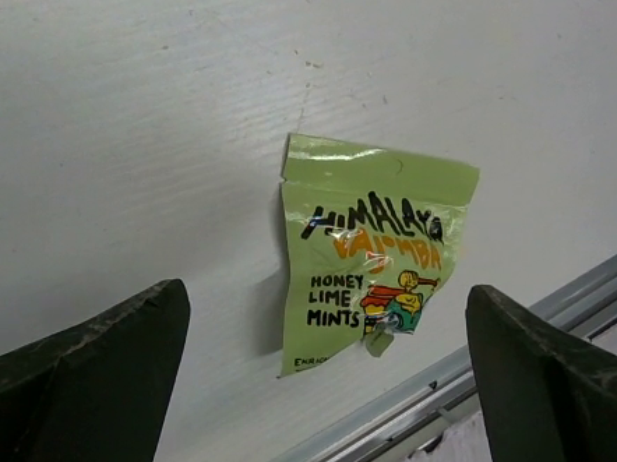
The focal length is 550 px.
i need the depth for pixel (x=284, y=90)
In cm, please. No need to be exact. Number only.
19
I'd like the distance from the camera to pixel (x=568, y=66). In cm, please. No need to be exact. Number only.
25
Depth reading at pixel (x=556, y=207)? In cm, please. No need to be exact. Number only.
27
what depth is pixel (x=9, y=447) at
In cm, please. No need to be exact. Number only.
8
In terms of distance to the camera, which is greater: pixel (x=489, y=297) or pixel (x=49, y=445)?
pixel (x=489, y=297)
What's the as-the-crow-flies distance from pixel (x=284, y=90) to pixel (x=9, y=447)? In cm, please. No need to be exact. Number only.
15
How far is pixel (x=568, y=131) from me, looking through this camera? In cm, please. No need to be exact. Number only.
26
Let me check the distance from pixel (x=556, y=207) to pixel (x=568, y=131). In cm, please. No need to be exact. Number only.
4
